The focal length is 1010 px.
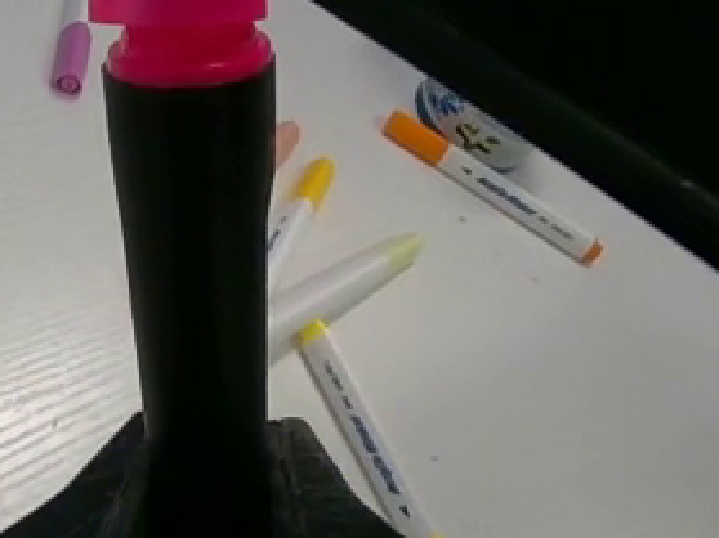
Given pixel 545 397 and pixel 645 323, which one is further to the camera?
pixel 645 323

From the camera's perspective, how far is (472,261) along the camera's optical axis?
1.520 feet

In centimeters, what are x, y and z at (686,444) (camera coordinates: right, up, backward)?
(14.8, -8.0, -47.0)

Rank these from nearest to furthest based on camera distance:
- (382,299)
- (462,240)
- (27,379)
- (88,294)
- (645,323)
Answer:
1. (27,379)
2. (88,294)
3. (382,299)
4. (462,240)
5. (645,323)

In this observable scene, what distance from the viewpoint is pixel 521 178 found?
52.0cm

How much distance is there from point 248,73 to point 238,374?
0.03 metres

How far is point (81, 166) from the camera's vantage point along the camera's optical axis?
0.38m

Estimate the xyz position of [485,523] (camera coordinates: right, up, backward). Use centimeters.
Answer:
(4.7, -9.7, -38.3)

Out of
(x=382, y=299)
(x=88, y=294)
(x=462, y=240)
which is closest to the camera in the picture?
(x=88, y=294)

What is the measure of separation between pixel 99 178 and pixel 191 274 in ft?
0.95

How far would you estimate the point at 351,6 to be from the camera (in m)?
0.07

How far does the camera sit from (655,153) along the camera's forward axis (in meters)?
0.07

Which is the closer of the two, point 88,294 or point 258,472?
point 258,472

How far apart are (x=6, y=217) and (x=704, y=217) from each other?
0.32 m

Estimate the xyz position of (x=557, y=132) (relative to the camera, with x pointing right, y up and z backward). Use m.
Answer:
(0.013, 0.009, -0.070)

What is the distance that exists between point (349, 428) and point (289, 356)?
35 millimetres

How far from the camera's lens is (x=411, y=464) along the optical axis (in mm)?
380

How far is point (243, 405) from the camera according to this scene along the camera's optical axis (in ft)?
0.37

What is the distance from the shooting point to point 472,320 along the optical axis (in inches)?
17.37

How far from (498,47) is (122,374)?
284 millimetres

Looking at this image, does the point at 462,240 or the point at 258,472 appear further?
the point at 462,240

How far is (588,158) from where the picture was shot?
0.228ft

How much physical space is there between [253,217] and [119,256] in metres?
0.27
